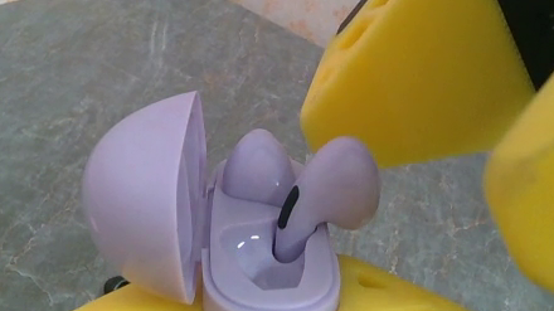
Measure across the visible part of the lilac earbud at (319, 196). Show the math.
Physical size ≈ 1.7 cm
Edge pixels: (279, 217), (377, 168)
Apparent size = √((377 − 279)² + (217 − 168)²) = 110 px
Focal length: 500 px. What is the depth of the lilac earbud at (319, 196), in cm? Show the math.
Distance = focal length × physical size / apparent size = 500 × 1.7 / 110 = 7.7 cm
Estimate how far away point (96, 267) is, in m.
0.349
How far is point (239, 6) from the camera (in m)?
0.762
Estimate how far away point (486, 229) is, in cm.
48.2
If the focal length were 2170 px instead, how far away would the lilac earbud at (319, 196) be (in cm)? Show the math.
Distance = focal length × physical size / apparent size = 2170 × 1.7 / 110 = 33.5 cm
